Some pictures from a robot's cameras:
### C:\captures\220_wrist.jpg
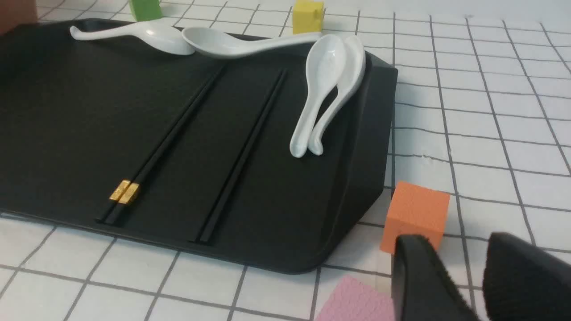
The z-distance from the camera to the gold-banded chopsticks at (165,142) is 0.355 metres.
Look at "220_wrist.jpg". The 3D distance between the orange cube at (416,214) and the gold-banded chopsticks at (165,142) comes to 0.228 metres.
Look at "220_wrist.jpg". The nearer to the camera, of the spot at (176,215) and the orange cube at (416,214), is the orange cube at (416,214).
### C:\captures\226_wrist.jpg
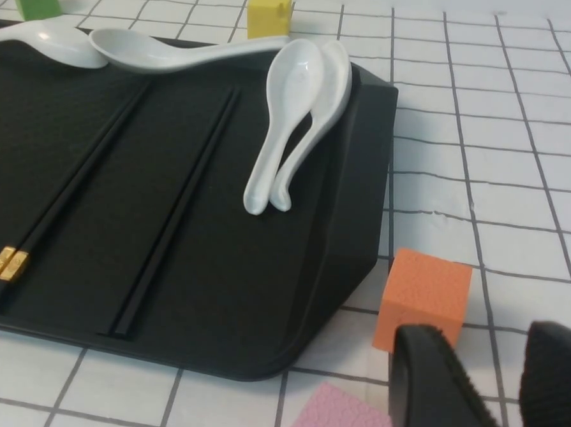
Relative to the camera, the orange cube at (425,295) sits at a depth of 0.230 metres.
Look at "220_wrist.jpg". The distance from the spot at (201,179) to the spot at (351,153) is 0.120 metres.
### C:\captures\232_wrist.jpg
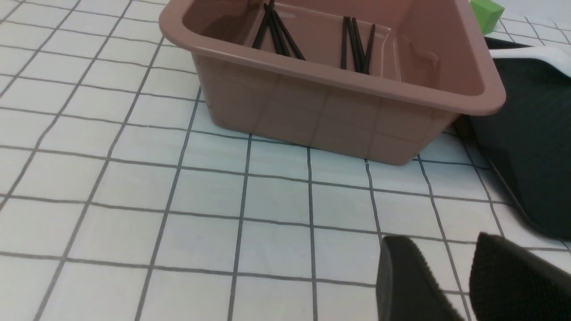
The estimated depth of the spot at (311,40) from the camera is 0.431 metres.
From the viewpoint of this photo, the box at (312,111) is 0.271 metres away.
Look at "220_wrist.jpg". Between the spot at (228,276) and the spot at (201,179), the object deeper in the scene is the spot at (201,179).
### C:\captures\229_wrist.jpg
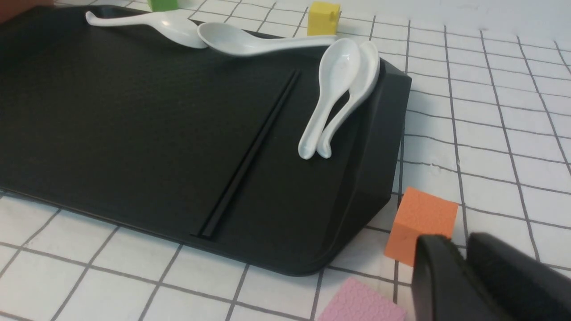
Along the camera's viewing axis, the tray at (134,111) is 0.381 metres out.
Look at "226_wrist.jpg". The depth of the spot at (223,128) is 0.400 metres.
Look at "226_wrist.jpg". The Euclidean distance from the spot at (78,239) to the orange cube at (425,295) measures 0.196 metres.
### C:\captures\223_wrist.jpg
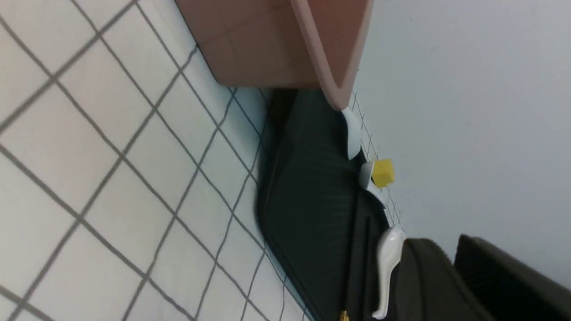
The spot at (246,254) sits 0.281 metres from the camera.
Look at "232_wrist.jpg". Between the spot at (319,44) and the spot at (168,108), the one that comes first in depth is the spot at (168,108).
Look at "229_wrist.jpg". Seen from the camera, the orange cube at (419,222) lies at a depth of 0.226 metres.
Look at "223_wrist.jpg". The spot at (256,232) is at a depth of 0.296 metres.
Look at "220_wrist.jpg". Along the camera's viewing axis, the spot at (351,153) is 0.291 metres out.
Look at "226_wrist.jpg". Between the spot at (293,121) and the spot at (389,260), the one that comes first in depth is the spot at (389,260).
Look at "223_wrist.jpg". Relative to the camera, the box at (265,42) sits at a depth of 0.241 metres.
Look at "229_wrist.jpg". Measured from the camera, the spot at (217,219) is 0.289 metres away.
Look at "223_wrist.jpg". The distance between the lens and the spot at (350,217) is 0.535 metres.
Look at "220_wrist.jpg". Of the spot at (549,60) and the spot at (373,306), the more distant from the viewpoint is the spot at (549,60).
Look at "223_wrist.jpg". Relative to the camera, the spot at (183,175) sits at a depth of 0.234 metres.
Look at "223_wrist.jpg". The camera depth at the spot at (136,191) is 0.199 metres.
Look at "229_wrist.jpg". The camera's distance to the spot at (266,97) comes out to 0.400 metres.
